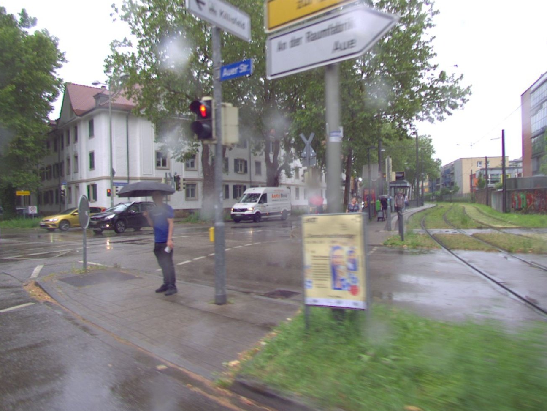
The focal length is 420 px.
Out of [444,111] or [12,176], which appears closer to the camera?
[444,111]

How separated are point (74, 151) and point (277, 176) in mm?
21128

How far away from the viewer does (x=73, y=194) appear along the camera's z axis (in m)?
43.6

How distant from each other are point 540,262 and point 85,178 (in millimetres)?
39818

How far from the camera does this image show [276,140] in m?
4.54

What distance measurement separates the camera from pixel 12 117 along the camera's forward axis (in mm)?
37145

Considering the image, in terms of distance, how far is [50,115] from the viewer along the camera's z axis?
4365 cm

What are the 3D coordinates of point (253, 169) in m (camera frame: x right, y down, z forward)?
(-2.47, -4.31, 51.68)

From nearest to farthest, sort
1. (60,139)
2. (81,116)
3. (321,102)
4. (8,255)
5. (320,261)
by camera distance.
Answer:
1. (321,102)
2. (320,261)
3. (8,255)
4. (81,116)
5. (60,139)

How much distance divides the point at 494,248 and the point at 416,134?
15.1 metres

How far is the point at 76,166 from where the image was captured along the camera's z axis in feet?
142

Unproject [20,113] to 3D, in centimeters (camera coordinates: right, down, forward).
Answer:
(-2409, -849, 4058)

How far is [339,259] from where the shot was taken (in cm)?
1004

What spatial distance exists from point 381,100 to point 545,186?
2752 centimetres

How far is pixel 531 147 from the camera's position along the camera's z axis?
210ft

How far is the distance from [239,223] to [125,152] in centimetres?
1533

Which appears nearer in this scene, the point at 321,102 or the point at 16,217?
the point at 321,102

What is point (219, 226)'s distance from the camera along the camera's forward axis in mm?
6002

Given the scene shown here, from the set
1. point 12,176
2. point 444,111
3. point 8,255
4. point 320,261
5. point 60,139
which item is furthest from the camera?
point 60,139

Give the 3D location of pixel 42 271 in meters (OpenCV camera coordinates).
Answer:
(-4.89, 1.35, 9.08)

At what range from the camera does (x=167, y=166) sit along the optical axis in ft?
137

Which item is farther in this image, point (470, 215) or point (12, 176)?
point (12, 176)

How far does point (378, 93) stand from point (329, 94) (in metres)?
0.47
